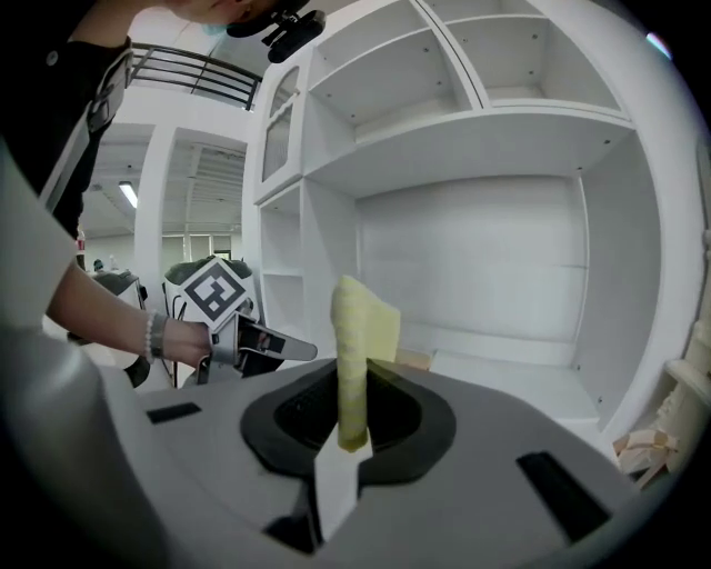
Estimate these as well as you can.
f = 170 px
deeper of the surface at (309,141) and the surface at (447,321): surface at (447,321)
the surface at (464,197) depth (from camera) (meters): 0.400
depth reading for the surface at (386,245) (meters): 0.569
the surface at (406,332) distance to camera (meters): 0.525
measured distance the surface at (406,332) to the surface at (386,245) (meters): 0.305
